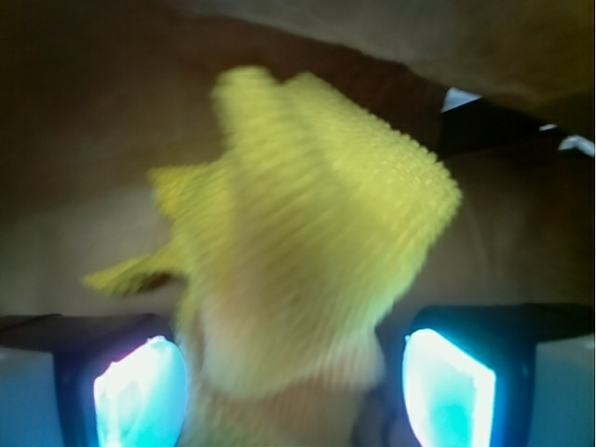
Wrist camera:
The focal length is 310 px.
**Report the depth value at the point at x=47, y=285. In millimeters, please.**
roughly 84 millimeters

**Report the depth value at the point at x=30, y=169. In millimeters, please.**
roughly 87 millimeters

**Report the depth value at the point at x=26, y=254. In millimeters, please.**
roughly 84 millimeters

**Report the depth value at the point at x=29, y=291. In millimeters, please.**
roughly 83 millimeters

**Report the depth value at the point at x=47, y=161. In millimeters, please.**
roughly 88 millimeters

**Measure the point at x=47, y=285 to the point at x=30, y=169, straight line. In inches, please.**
roughly 1.4 inches

